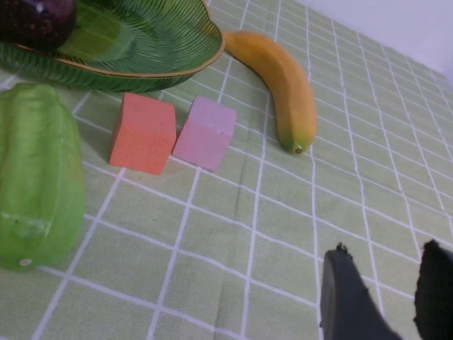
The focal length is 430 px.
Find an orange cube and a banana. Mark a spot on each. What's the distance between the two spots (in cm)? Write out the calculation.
Orange cube: at (145, 124), depth ~ 26.7 cm
Banana: at (252, 47), depth ~ 44.7 cm
Offset across the image ~ 13.0 cm
Depth offset = 44.7 - 26.7 = 18.0 cm
Distance = sqrt(offset across the image**2 + depth offset**2) = sqrt(13.0**2 + 18.0**2) = 22.2 cm
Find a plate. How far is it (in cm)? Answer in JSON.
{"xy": [143, 43], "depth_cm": 40.9}
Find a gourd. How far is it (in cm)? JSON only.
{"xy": [28, 204], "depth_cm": 18.7}
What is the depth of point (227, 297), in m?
0.24
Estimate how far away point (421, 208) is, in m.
0.39
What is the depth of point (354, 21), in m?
0.73
